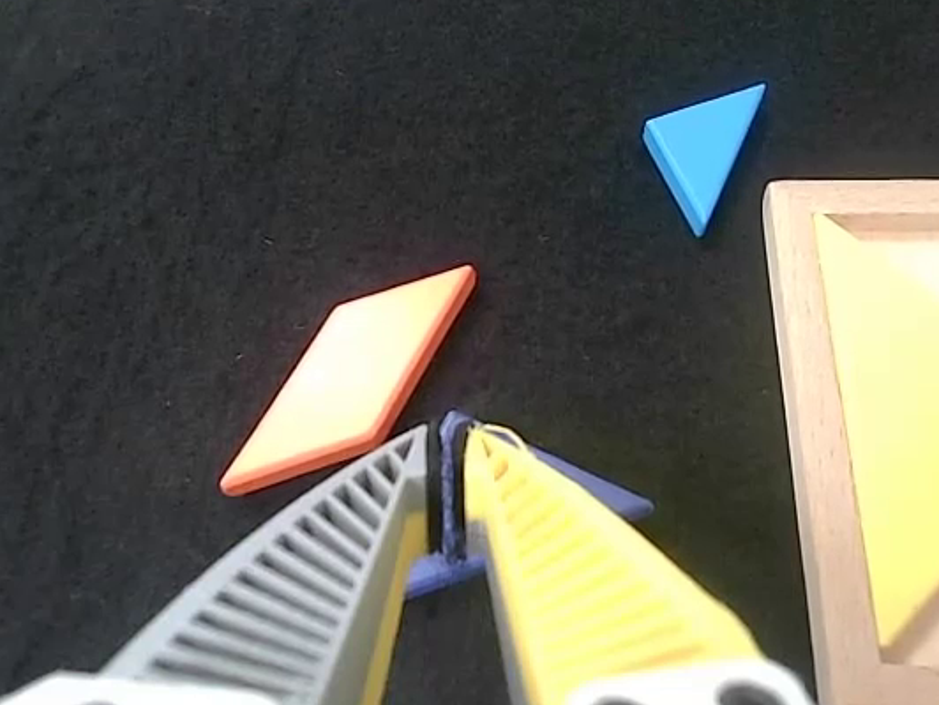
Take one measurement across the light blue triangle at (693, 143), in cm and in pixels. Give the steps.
True span: about 2.5 cm
Edges: (644, 122), (735, 162)
Span in the image = sqrt((735 - 644)^2 + (162 - 122)^2) = 99 px
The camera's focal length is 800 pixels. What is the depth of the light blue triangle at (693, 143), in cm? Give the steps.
Distance from the camera = focal length * true span / span in the image = 800 * 2.5 / 99 = 20.2 cm
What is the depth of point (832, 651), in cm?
15.1
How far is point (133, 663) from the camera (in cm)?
8.3
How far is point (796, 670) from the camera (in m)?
0.155
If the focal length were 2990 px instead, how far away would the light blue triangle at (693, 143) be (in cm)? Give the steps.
Distance from the camera = focal length * true span / span in the image = 2990 * 2.5 / 99 = 75.5 cm
